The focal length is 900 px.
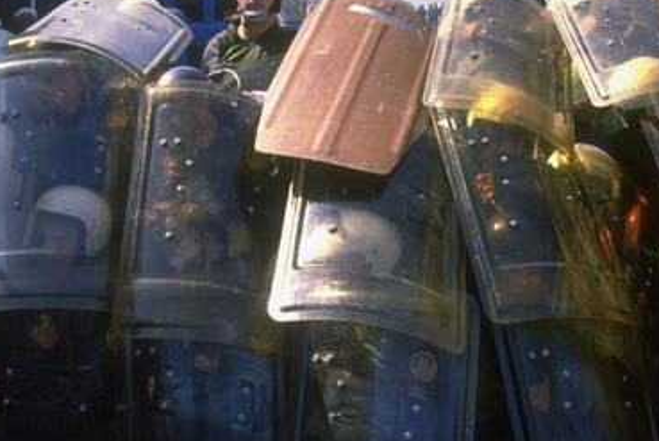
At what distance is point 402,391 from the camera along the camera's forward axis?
2260mm

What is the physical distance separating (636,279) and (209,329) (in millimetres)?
1469

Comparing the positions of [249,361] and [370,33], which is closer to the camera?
[249,361]

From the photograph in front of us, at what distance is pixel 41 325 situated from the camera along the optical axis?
94.1 inches

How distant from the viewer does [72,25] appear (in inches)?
123

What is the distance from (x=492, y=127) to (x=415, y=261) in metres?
0.49

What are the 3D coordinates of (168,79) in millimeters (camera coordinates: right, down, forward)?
(-483, -422, 2699)

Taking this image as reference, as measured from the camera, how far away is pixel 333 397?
2.28 meters

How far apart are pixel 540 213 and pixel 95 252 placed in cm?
123

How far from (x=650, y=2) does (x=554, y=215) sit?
108 centimetres

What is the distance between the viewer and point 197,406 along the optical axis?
2.30 m

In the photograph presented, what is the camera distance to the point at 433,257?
243cm

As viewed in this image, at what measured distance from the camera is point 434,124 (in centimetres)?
265

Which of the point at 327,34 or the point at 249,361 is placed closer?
the point at 249,361

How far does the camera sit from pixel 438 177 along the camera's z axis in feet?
8.53

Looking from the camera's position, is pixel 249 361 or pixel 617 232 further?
pixel 617 232

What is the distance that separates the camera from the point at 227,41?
450 centimetres

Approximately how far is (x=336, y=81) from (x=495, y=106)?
0.47 metres

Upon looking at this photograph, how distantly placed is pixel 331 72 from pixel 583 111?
1254 millimetres

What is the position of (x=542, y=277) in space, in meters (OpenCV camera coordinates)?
(0.54, 0.15, 2.38)

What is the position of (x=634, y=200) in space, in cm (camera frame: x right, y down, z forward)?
(101, -6, 315)
